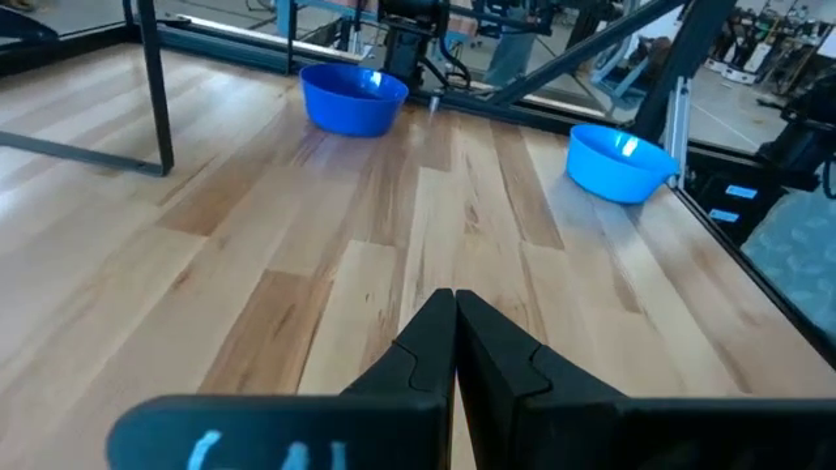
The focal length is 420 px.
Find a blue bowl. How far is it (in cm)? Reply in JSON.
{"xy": [355, 116], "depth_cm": 44.1}
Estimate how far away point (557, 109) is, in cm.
63.5
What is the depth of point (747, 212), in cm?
63.8
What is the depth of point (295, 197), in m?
0.342
